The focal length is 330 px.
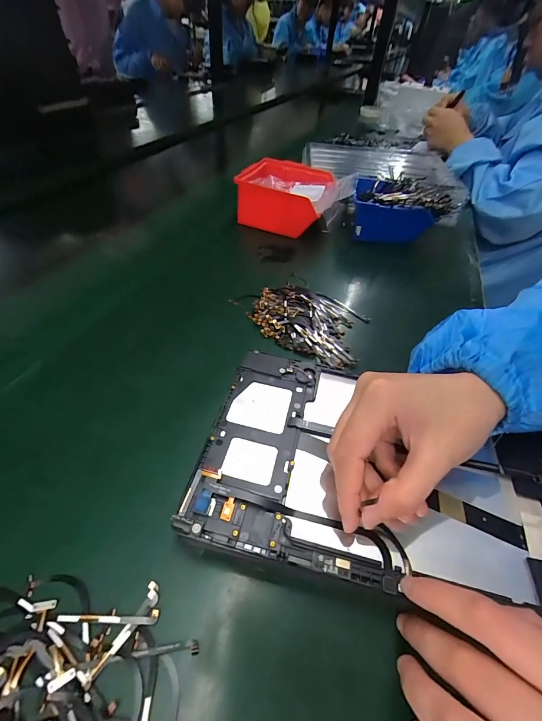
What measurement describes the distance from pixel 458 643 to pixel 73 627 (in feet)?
0.603

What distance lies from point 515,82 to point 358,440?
107.4 centimetres

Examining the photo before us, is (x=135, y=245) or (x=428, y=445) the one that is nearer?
(x=428, y=445)

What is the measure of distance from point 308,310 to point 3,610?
32.5 centimetres

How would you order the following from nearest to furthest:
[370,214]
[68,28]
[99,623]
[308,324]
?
[99,623]
[308,324]
[370,214]
[68,28]

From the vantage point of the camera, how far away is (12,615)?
0.172 meters

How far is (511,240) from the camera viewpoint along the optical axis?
2.122 ft

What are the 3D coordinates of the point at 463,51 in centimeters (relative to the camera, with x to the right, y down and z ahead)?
(65.5, -104.9, 111.4)

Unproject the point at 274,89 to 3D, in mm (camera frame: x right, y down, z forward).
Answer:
(13, -1017, 1234)

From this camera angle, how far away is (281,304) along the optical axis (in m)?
0.369

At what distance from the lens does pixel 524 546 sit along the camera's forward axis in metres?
0.192

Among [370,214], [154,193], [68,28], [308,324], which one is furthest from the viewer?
[154,193]

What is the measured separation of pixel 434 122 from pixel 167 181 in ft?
3.260

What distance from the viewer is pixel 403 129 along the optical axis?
2.770ft

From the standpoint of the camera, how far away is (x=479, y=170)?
59.7cm

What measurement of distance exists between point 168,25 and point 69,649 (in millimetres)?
1715

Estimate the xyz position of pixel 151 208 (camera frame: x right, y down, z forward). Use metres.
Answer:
(-0.485, -0.620, 1.339)

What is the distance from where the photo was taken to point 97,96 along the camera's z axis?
0.828 meters

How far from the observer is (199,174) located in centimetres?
128.5

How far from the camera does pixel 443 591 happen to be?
0.506 feet

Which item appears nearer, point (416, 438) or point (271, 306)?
point (416, 438)

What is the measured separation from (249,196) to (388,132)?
2.057 feet

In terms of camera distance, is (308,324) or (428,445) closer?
(428,445)
